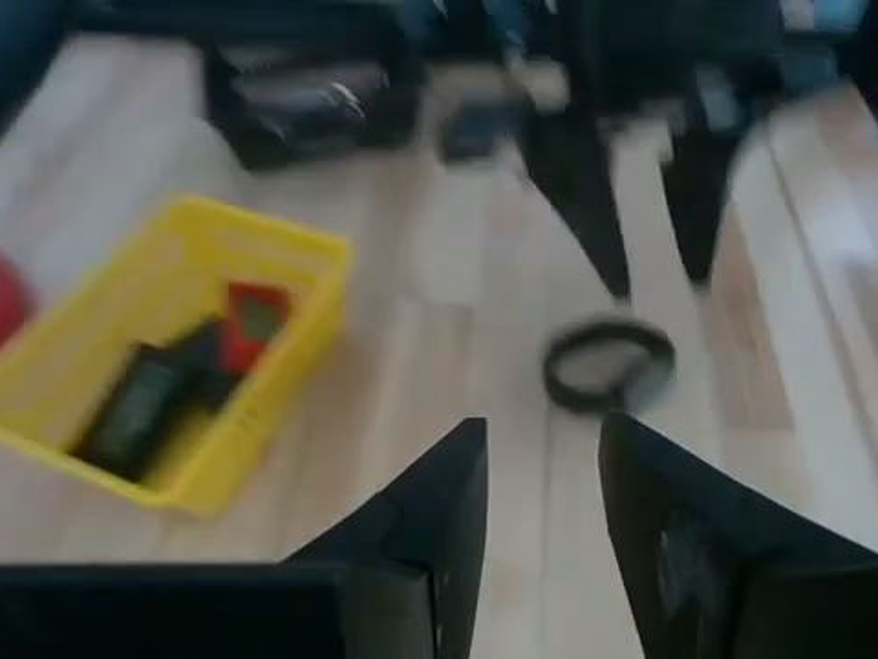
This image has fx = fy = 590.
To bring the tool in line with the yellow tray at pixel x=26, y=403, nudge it left.
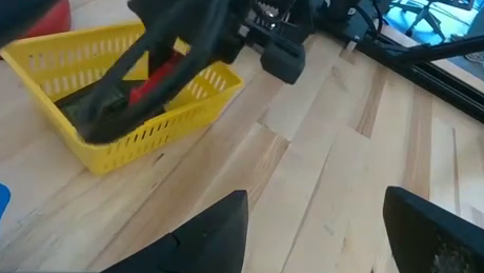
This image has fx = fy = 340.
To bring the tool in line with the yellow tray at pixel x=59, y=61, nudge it left.
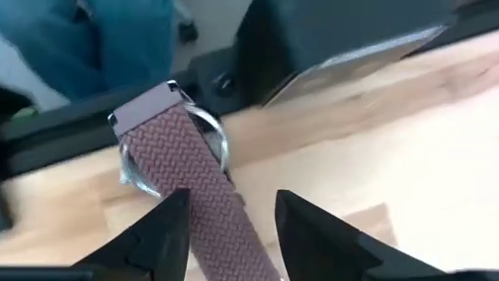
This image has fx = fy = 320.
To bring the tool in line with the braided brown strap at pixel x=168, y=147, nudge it left.
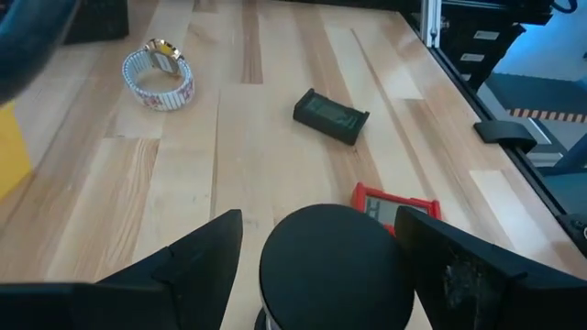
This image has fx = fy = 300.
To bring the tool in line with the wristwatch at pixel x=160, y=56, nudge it left.
